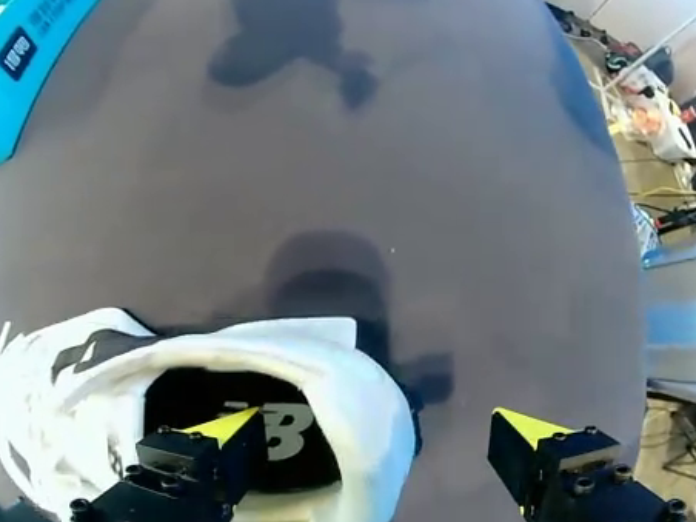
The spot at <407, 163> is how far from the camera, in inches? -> 8.2 inches
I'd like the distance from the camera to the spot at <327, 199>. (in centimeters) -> 20.1 centimeters
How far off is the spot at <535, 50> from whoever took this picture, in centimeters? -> 25.2 centimeters
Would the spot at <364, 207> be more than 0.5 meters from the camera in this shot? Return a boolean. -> false
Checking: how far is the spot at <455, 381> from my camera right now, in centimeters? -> 18.3 centimeters
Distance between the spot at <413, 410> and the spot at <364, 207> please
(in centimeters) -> 12.8 centimeters
